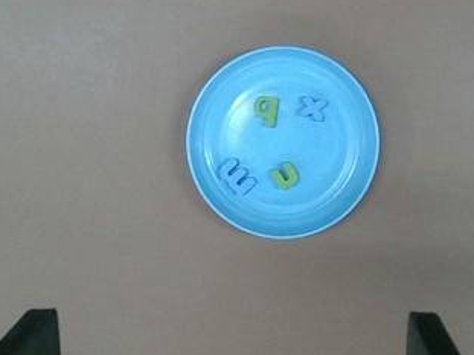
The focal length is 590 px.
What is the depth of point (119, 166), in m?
0.633
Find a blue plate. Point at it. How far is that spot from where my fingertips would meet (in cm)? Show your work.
Where the fingertips would meet: pixel (233, 345), depth ≈ 16.4 cm
Blue plate: pixel (284, 137), depth ≈ 63.2 cm
Forward = object depth − fingertip depth = 63.2 − 16.4 = 46.8 cm
Right of the fingertips ≈ 2.5 cm
Down from the fingertips ≈ -4.6 cm
Total distance = √(forward² + right² + down²) = √(46.8² + 2.5² + (-4.6)²) = 47.1 cm
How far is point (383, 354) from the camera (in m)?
0.645
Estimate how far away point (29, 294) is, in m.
0.634
